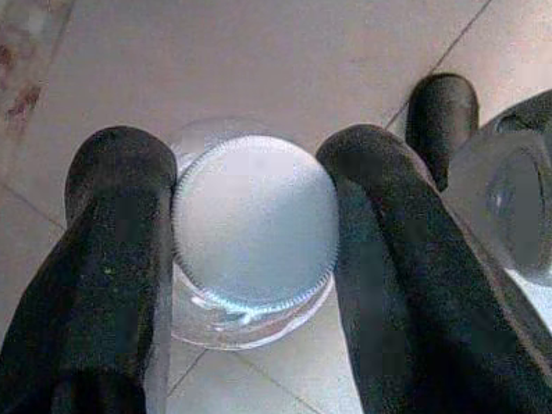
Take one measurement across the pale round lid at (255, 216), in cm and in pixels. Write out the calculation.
Physical size: about 2.8 cm
Edges: (255, 135), (255, 310)
Size in the image = 310 - 135 = 175 px
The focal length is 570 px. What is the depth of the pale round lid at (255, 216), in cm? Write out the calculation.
Distance from the camera = focal length * physical size / size in the image = 570 * 2.8 / 175 = 9.1 cm
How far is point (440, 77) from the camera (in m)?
0.576
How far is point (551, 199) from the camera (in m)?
0.252
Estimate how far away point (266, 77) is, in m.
0.624
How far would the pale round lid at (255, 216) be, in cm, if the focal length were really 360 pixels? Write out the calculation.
Distance from the camera = focal length * physical size / size in the image = 360 * 2.8 / 175 = 5.8 cm
